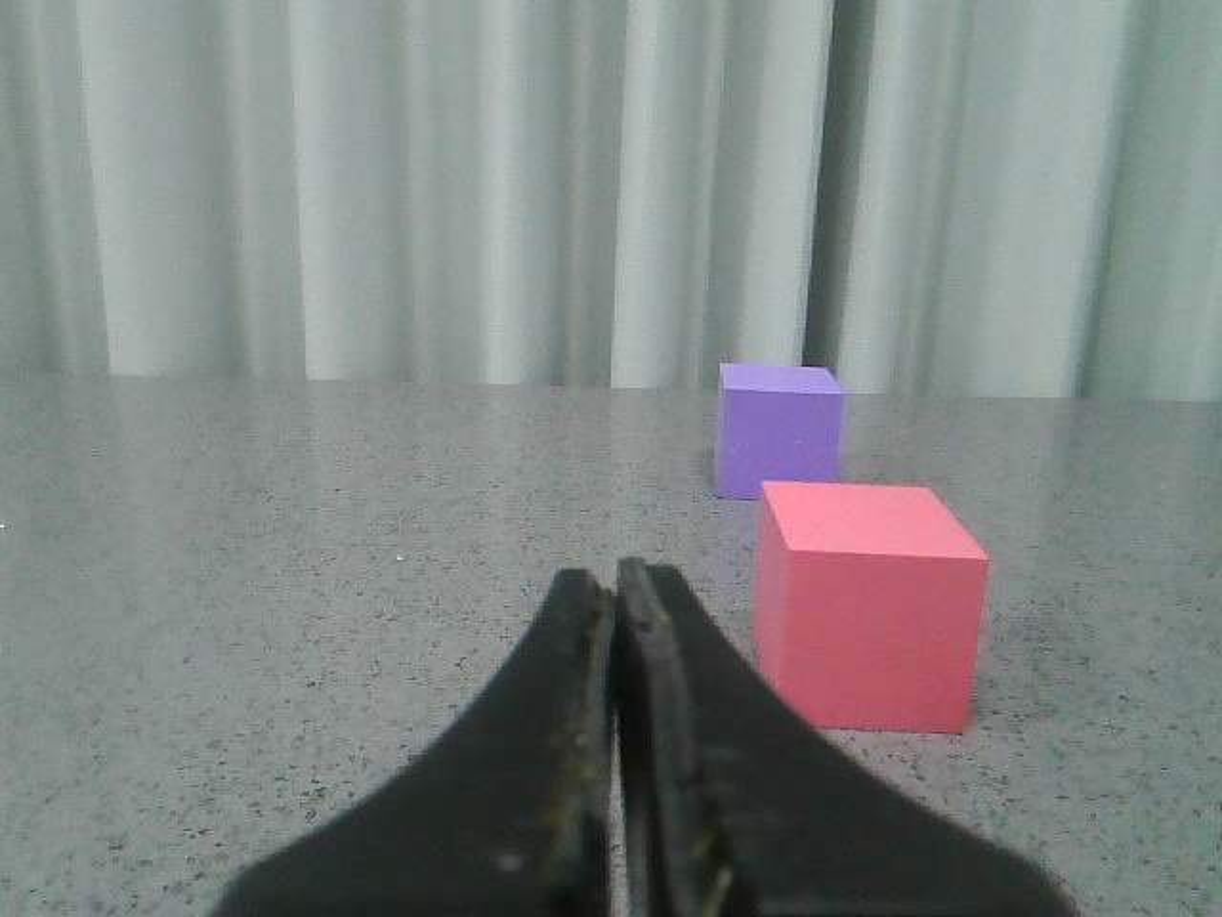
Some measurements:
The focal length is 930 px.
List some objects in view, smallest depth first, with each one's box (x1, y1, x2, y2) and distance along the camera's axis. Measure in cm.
1. red cube: [754, 481, 989, 732], 28.6 cm
2. purple cube: [716, 363, 844, 499], 47.9 cm
3. white curtain: [0, 0, 1222, 399], 71.9 cm

